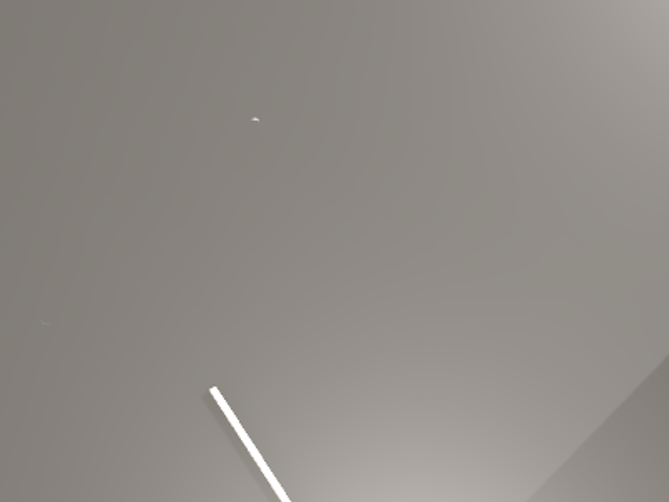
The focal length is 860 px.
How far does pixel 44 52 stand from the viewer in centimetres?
35.5

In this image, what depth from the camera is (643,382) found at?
346 mm

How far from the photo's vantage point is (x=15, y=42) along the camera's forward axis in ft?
1.165

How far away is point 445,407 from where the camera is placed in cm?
34.8

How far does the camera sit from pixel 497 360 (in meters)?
0.348

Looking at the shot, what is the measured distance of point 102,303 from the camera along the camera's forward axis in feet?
1.154

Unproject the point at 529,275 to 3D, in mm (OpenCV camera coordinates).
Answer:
(79, 10, 348)

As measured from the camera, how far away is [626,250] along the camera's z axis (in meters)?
0.347

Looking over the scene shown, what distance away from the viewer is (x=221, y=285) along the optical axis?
351 millimetres

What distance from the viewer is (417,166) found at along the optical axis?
0.350 metres
